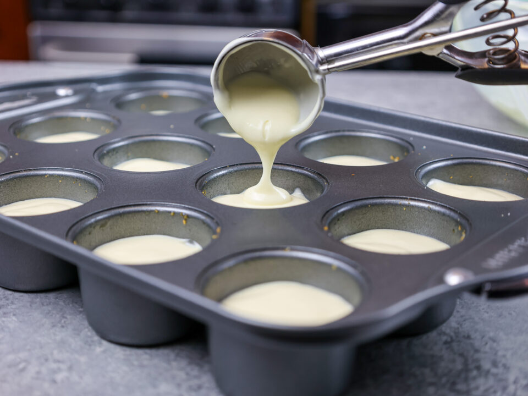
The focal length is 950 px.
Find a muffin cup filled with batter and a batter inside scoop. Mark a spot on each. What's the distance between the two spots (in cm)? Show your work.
Muffin cup filled with batter: at (138, 249), depth ≈ 45.5 cm
Batter inside scoop: at (262, 131), depth ≈ 48.0 cm
Gap in the image plane ≈ 8.4 cm
Depth gap = 48.0 − 45.5 = 2.5 cm
Total distance = √(gap in the image plane² + depth gap²) = √(8.4² + 2.5²) = 8.8 cm
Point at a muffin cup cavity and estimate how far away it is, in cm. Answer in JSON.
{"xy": [281, 271], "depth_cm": 40.9}
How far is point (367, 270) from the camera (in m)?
0.388
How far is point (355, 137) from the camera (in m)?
0.558
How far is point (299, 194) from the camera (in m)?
0.509
